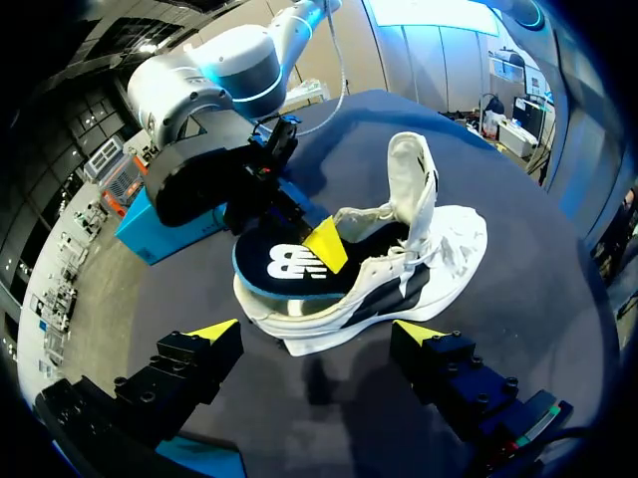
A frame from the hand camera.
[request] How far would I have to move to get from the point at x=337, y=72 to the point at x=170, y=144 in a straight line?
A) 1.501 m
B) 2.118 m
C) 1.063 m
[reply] B
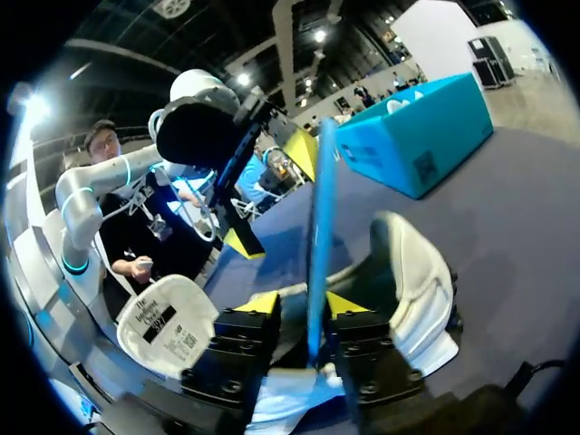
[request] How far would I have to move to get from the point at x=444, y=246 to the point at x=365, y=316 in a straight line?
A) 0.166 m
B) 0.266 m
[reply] A
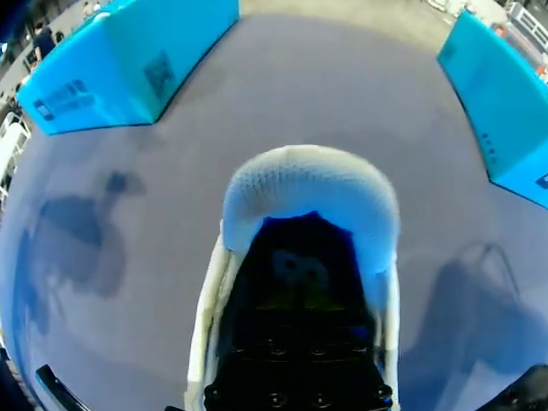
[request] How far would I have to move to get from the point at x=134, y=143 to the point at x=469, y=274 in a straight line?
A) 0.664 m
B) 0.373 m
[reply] B
